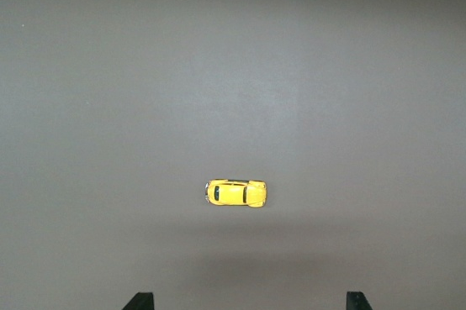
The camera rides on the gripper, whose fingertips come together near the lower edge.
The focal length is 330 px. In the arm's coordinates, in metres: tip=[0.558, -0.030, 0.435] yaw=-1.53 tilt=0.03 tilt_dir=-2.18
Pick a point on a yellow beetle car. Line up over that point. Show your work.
Yellow beetle car: at (223, 192)
Going straight down, the gripper lands at: (260, 185)
Offset right in the image ~ -0.066 m
Offset up in the image ~ -0.009 m
Image right, in the arm's axes = (cos(yaw), sin(yaw)) = (cos(-1.53), sin(-1.53)) = (0.041, -0.999)
Image up, in the arm's axes = (-sin(yaw), cos(yaw)) = (0.999, 0.041)
Move = offset right * image right + offset up * image up = -0.066 * (0.041, -0.999) + (-0.009) * (0.999, 0.041) = (-0.012, 0.066) m
Goal = tip + move = (0.558, -0.030) + (-0.012, 0.066) = (0.546, 0.036) m
Distance to move = sqrt((-0.012)**2 + 0.066**2) = 0.067 m
Lined up already (within 0.02 m)? 0.067 >= 0.02, so no
